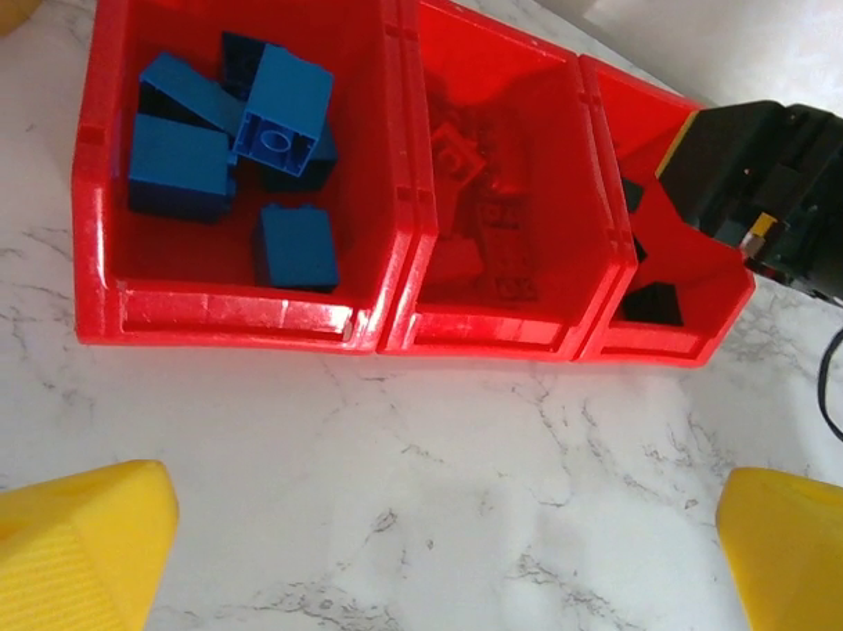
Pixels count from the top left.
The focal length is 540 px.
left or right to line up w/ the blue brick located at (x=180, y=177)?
left
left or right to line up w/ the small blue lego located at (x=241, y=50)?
left
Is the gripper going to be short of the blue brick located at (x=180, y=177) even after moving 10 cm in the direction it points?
Yes
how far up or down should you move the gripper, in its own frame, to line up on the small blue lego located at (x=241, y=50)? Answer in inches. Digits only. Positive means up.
2.3
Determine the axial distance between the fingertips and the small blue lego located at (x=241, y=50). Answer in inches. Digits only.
9.2
